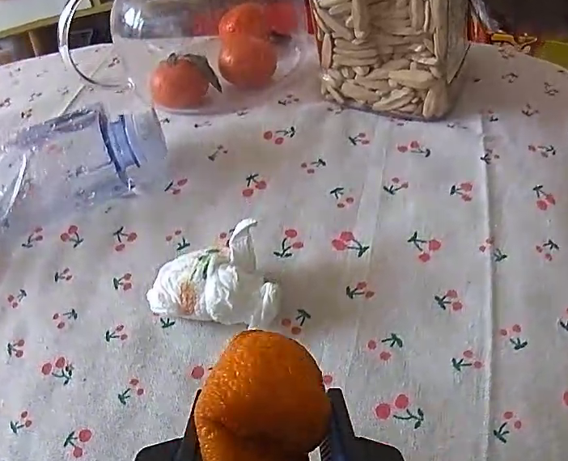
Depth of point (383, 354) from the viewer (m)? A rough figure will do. about 0.20 metres
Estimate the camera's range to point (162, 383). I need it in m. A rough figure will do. about 0.21 metres
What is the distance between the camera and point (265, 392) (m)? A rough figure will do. about 0.10 metres
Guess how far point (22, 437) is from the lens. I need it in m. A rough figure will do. about 0.20 metres
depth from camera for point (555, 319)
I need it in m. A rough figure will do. about 0.20 metres
